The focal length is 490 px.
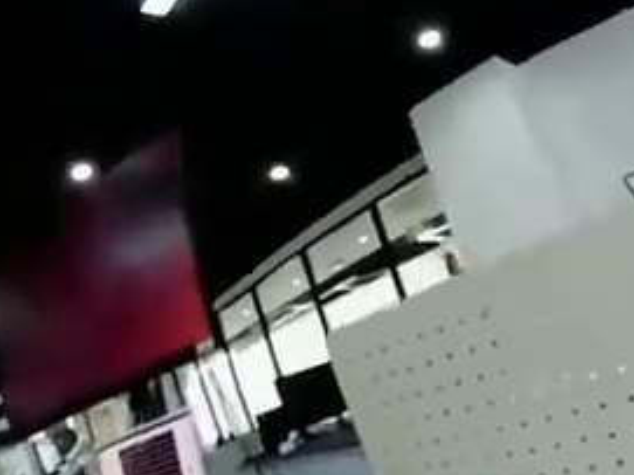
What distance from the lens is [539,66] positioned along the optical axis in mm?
2772

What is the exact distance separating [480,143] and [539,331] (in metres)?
2.623

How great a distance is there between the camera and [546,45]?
2.732 m

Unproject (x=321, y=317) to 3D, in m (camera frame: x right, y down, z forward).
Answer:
(0.040, 0.783, 4.910)

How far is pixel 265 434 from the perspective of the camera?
2.845m

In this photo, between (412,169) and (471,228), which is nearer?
(471,228)

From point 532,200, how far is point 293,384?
180.0 cm

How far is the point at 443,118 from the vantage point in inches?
118.15

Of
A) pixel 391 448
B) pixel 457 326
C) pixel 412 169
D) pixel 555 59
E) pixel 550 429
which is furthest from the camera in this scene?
pixel 412 169

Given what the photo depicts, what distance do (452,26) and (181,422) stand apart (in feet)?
9.966

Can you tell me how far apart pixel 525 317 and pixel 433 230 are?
3554mm

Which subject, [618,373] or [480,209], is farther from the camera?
[480,209]

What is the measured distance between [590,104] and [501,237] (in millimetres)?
974

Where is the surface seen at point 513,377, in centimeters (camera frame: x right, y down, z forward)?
(16.4, 11.8, 38.1)

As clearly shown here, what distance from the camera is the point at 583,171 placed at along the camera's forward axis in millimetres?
2536

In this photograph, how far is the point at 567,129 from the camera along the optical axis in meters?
2.619

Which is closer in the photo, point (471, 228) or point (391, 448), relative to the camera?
point (391, 448)

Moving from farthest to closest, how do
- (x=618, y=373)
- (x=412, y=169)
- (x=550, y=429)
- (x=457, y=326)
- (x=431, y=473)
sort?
1. (x=412, y=169)
2. (x=431, y=473)
3. (x=457, y=326)
4. (x=550, y=429)
5. (x=618, y=373)

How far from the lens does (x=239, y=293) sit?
19.570 ft

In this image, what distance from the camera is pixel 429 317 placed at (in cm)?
44.8

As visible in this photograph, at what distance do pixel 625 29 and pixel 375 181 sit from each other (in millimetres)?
2445

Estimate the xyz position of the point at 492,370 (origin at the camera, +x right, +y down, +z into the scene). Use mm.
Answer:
(150, 116, 397)

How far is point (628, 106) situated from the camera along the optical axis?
2330mm
